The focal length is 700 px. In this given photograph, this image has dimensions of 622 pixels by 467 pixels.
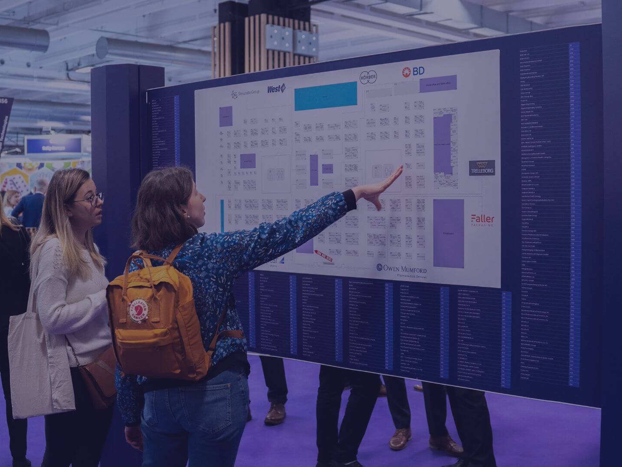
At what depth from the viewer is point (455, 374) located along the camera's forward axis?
7.80 feet

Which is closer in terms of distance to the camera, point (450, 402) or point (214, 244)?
point (214, 244)

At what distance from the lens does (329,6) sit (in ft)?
27.6

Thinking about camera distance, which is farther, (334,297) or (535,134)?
(334,297)

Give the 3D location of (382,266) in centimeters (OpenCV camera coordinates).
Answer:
(26, 12, 253)

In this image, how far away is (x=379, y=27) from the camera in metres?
9.46

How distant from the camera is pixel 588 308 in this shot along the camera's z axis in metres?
2.07

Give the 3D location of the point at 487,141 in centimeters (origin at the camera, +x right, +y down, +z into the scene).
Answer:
(57, -30, 226)

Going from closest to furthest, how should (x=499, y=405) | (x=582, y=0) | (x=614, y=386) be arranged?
1. (x=614, y=386)
2. (x=499, y=405)
3. (x=582, y=0)

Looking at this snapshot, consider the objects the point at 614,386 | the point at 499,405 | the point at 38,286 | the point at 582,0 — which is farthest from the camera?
the point at 582,0

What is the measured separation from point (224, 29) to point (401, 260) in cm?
548

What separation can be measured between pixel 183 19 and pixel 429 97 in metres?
8.79

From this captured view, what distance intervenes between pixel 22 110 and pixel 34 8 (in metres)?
9.62

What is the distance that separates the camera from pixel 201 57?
11385 millimetres

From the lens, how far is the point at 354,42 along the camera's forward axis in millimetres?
11713

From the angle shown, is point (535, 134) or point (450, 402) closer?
point (535, 134)

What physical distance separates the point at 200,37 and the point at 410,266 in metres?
10.2

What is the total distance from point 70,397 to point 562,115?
1881mm

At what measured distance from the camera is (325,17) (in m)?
8.82

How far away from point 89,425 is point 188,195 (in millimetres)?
1079

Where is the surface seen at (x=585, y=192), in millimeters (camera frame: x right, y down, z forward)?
(816, -123, 2063)

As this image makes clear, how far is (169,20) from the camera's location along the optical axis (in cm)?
1056

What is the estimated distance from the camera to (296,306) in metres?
2.82
